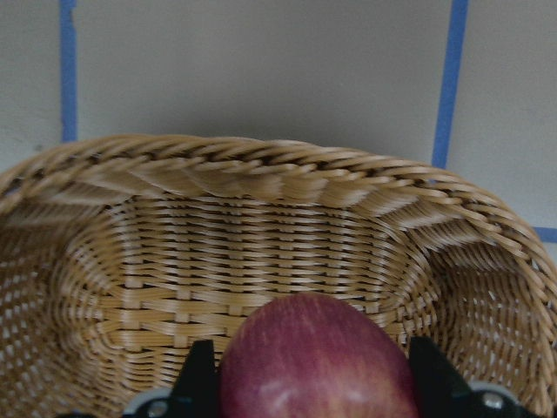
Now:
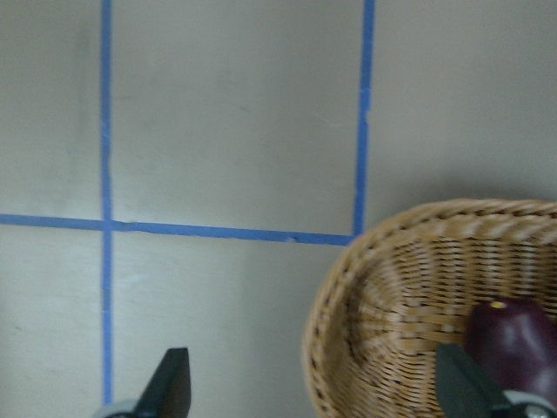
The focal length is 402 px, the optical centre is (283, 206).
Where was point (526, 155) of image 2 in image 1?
[295, 84]
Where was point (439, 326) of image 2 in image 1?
[171, 314]
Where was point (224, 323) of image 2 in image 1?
out of view
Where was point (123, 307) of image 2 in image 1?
out of view
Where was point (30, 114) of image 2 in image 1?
out of view
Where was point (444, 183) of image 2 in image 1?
[183, 119]
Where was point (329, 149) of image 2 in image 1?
[20, 62]
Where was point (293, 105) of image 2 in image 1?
out of view
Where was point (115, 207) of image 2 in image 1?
out of view
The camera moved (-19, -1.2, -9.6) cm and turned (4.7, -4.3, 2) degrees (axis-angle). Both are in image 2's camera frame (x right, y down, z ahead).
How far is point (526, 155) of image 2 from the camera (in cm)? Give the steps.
Match in image 1: (295, 84)
Lens distortion: small
With the camera's turn undone = (295, 84) rotated by (-4.7, 4.3, -2) degrees = (321, 118)
Parallax in x = 321 - 526 = -205 px
Pixels from centre = 321 - 283 = 38 px
Depth = (focal length * move right - pixels from centre * move ahead) / parallax = (402 * (-19) - 38 * (-9.6)) / (-205) = (-7638 - (-364.8)) / (-205) = -7273.2 / (-205) = 35.5 cm
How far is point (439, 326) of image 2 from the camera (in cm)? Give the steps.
Match in image 1: (171, 314)
Lens distortion: small
With the camera's turn undone = (171, 314) rotated by (-4.7, 4.3, -2) degrees = (205, 351)
Parallax in x = 205 - 439 = -234 px
Pixels from centre = 205 - 283 = -78 px
Depth = (focal length * move right - pixels from centre * move ahead) / parallax = (402 * (-19) - (-78) * (-9.6)) / (-234) = (-7638 - 748.8) / (-234) = -8386.8 / (-234) = 35.8 cm
